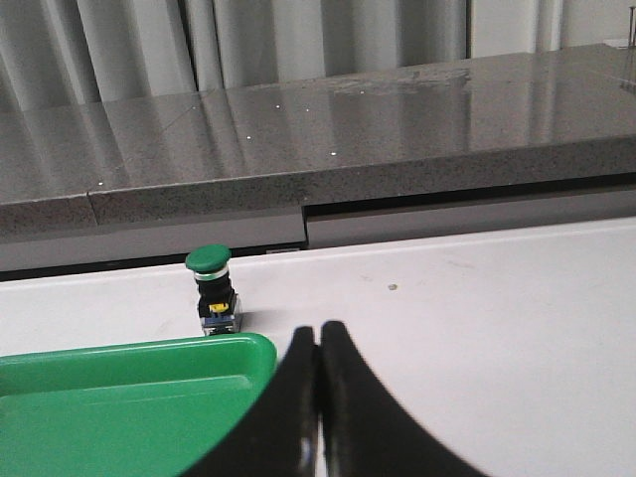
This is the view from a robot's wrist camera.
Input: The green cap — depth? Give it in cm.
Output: about 40.1 cm
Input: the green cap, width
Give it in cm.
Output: about 3.6 cm
